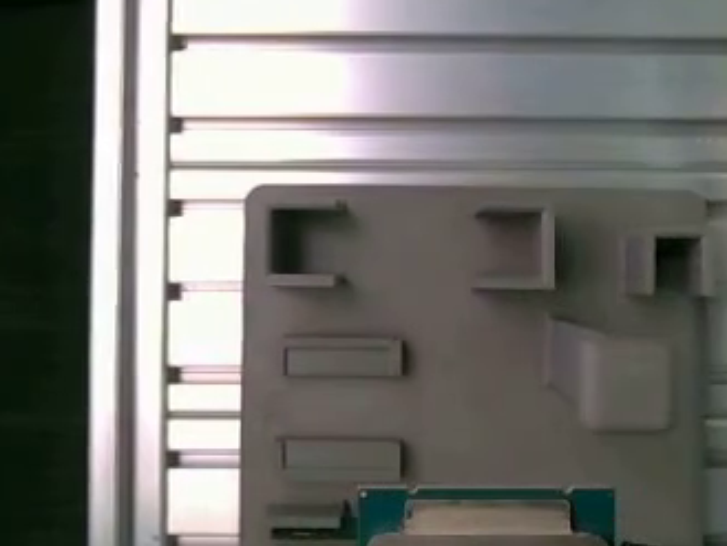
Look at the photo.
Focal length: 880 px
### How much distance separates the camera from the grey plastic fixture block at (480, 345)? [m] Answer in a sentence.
The range from the camera to the grey plastic fixture block at (480, 345) is 0.411 m.

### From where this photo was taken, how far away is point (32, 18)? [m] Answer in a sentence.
From where the picture was taken, point (32, 18) is about 1.290 m away.

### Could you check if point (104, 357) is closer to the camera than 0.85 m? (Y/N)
Y

